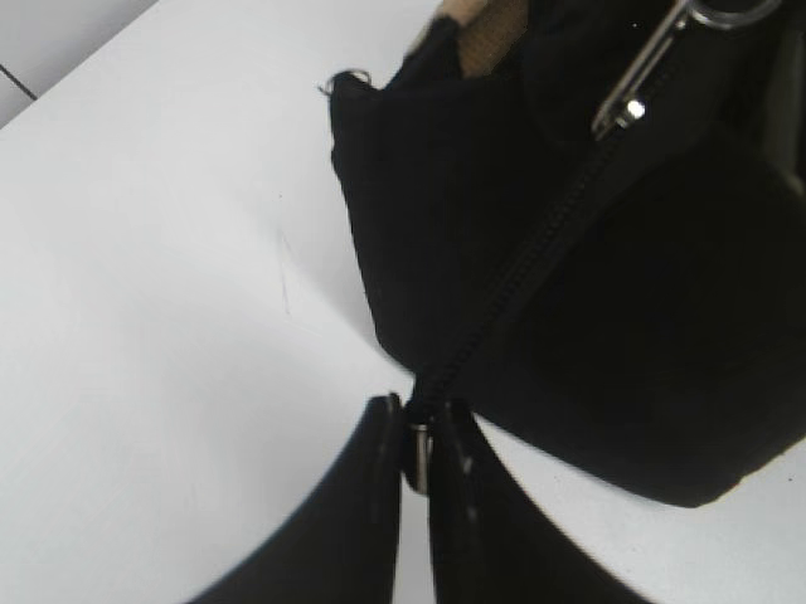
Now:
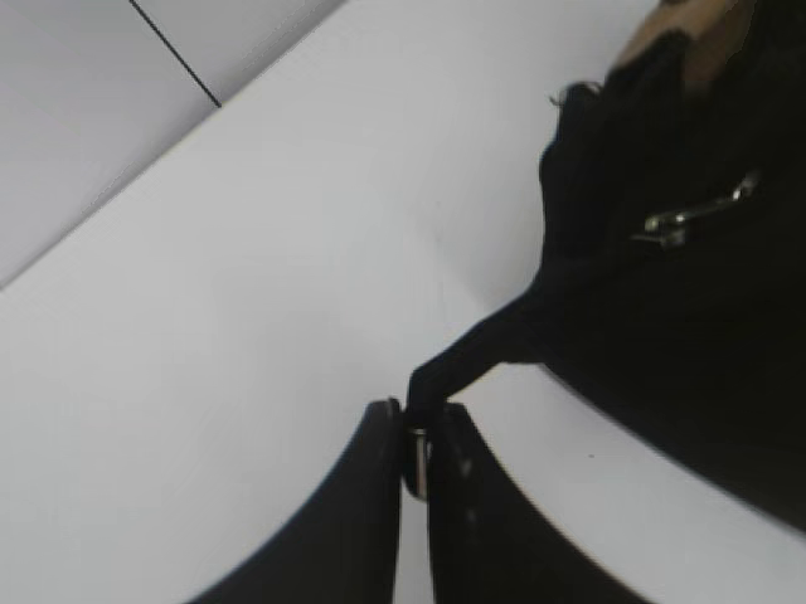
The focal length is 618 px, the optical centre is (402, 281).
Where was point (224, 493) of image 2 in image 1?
[63, 505]
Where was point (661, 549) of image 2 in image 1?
hidden
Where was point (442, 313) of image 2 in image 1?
[296, 288]
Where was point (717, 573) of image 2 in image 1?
[570, 522]
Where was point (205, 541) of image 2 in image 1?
[45, 559]
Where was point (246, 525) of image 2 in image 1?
[90, 536]
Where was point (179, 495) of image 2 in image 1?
[11, 512]
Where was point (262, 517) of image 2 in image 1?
[108, 526]
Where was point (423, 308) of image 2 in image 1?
[276, 284]
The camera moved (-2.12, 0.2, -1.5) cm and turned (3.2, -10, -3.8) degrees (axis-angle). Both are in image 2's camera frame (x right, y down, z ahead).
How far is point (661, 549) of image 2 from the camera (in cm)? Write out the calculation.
Same point in image 1: hidden, so can't triangulate
Depth by eye ~ 26.5 cm
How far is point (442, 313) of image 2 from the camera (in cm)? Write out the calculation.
Same point in image 1: (296, 288)
Lens distortion: small
With the camera's turn undone = (296, 288) rotated by (-3.2, 10, 3.8) degrees = (403, 319)
Disparity in x = 403 - 442 = -39 px
Pixels from centre = 403 - 402 = 1 px
Depth = (focal length * move right - pixels from centre * move ahead) / disparity = (618 * (-2.12) - 1 * (-1.5)) / (-39) = (-1310.16 - (-1.5)) / (-39) = -1308.66 / (-39) = 33.6 cm
